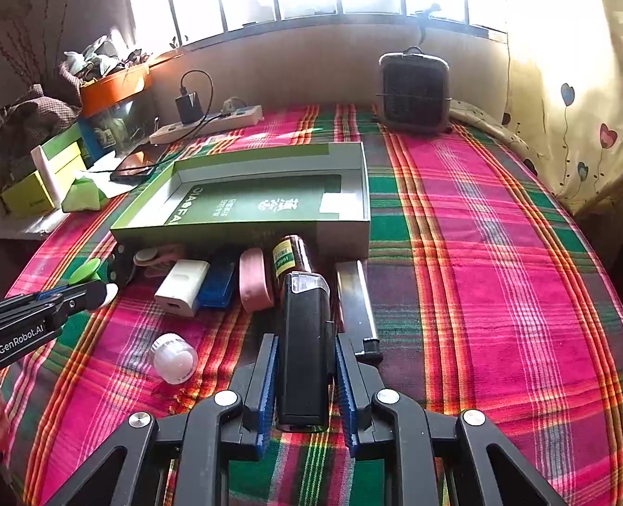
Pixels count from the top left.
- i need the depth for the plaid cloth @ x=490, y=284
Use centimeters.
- Maybe 19 centimeters.
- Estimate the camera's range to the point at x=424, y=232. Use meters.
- Its depth is about 0.23 meters.
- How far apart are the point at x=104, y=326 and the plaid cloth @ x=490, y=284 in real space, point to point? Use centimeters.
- 31 centimeters or so.
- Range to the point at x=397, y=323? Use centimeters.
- Estimated at 17 centimeters.
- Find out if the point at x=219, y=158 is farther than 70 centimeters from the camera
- No
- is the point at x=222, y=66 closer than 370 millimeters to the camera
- No
